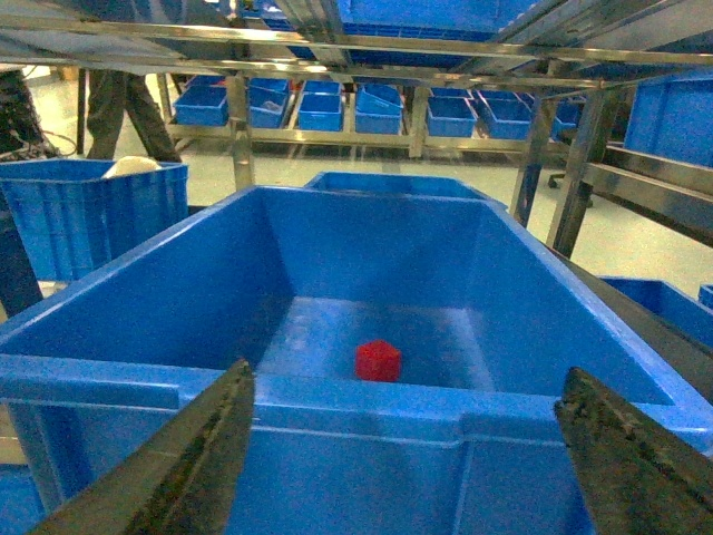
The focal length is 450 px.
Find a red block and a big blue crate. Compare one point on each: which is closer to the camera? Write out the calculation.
Red block: pixel (377, 357), depth ~ 47.1 cm
Big blue crate: pixel (78, 220), depth ~ 67.7 cm
Depths: 47.1 < 67.7
Answer: red block
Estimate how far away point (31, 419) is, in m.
0.213
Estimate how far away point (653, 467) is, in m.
0.072
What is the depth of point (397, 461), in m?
0.207
